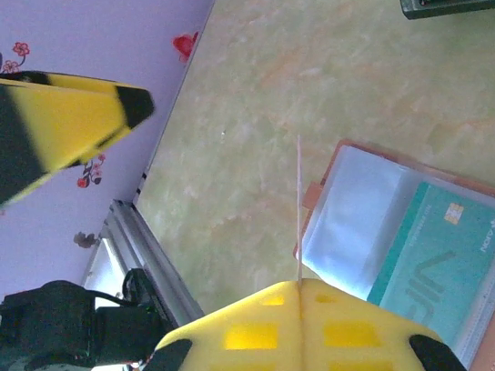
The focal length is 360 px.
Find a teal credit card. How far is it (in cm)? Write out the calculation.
Position in the image: (439, 259)
Edges: (394, 241), (483, 281)
Span in pixels = √((483 − 394)² + (281 − 241)²) = 98 px
Real span ≈ 5.3 cm
Distance from the camera = focal length × real span / span in pixels = 360 × 5.3 / 98 = 19.5 cm
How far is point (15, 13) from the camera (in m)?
0.511
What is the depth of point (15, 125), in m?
0.136
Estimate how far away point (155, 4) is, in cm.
61.2
